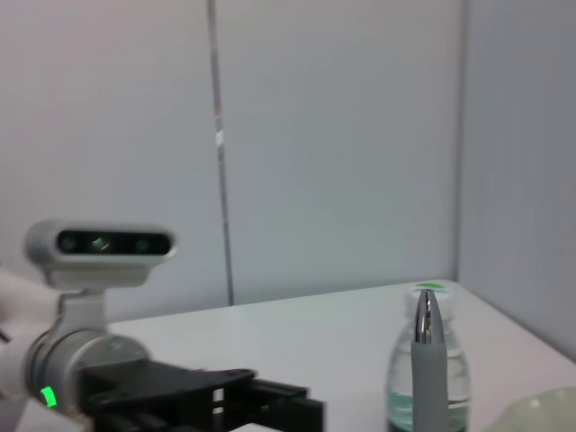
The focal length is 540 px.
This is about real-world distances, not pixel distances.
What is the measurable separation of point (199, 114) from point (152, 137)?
7.1 cm

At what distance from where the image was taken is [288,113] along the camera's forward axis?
777mm

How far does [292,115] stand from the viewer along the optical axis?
778 mm

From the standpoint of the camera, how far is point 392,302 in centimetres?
78.9

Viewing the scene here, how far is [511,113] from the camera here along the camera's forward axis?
2.269 ft

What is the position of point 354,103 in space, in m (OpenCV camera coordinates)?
(0.087, -0.165, 0.786)

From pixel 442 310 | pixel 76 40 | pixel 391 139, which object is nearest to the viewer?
pixel 442 310

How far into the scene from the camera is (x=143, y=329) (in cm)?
74.0

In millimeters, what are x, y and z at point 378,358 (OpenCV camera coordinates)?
(99, 165, 640)

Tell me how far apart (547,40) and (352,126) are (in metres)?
0.276

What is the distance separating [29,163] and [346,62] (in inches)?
17.77

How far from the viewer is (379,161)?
81.5cm

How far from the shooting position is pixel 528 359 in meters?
0.626

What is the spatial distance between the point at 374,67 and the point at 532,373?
445mm

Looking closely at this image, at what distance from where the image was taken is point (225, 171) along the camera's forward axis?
0.786m

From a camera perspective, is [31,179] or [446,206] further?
[446,206]

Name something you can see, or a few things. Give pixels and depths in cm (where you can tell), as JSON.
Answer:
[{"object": "pen", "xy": [427, 361]}, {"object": "bottle", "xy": [400, 379], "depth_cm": 38.7}]

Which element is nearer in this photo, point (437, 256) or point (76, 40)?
point (76, 40)
